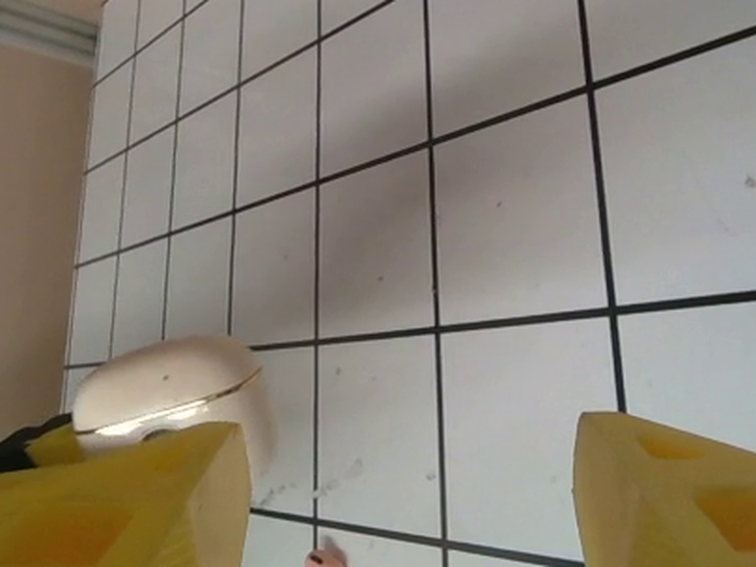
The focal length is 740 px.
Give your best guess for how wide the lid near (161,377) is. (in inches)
0.7 inches

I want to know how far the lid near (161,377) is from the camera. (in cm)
19.0 centimetres

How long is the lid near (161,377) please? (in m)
0.049 metres

